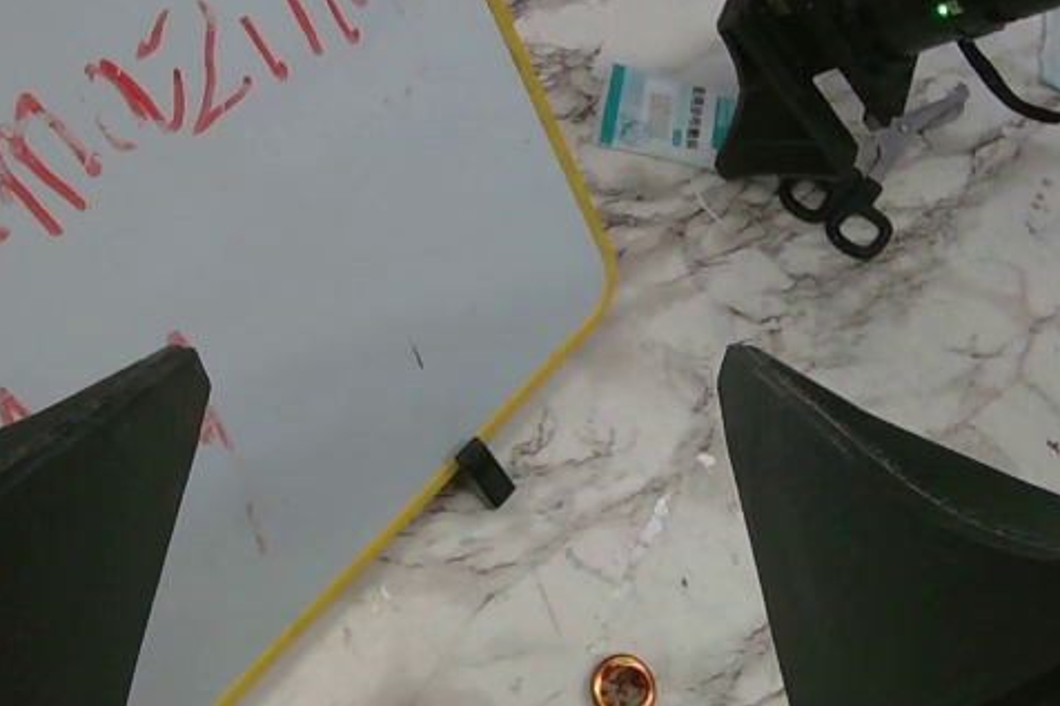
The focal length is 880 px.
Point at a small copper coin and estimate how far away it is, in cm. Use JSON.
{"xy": [624, 689], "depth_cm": 34.8}
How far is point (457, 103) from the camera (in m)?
0.326
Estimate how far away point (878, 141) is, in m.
0.489
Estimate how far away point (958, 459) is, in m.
0.094
